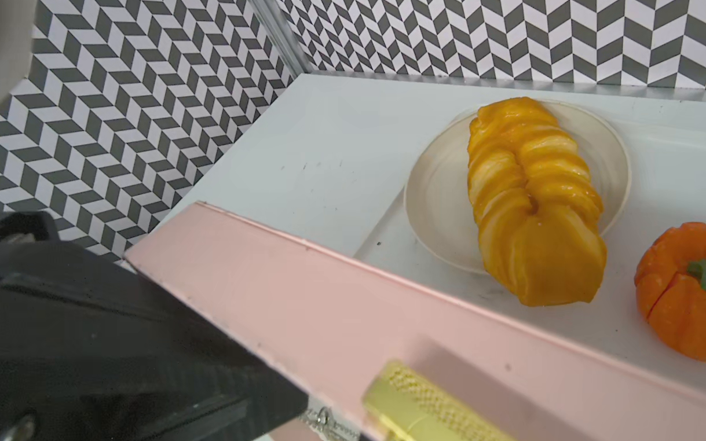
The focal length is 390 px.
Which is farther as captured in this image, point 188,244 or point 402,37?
point 402,37

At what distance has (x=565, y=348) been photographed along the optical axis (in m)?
0.065

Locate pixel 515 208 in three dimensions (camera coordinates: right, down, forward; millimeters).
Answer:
(123, -9, 288)

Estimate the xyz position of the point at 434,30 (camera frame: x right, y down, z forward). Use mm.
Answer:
(107, -229, 487)

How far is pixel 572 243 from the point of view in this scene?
262 millimetres

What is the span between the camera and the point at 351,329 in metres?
0.080

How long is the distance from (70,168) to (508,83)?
23.80 inches

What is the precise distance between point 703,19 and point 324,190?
39.4 centimetres

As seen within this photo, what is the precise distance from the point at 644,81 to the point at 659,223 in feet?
0.519

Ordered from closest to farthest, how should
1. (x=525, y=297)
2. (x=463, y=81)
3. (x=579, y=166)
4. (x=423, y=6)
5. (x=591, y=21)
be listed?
1. (x=525, y=297)
2. (x=579, y=166)
3. (x=591, y=21)
4. (x=423, y=6)
5. (x=463, y=81)

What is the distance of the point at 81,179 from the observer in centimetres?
56.6

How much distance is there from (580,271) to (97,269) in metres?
0.274

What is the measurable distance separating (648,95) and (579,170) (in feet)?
0.481

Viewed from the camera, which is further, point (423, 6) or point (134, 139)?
point (134, 139)

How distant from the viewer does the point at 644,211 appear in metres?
0.308

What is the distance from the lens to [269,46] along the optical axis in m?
0.703

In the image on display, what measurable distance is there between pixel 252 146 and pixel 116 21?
23.9 centimetres

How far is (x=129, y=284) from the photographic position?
108mm

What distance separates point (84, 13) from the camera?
507 mm

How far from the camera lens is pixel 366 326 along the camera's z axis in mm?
79

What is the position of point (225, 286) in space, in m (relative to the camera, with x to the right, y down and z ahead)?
(-0.032, 0.015, 0.100)

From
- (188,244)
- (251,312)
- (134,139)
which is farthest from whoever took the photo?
(134,139)

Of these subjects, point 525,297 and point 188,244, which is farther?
point 525,297
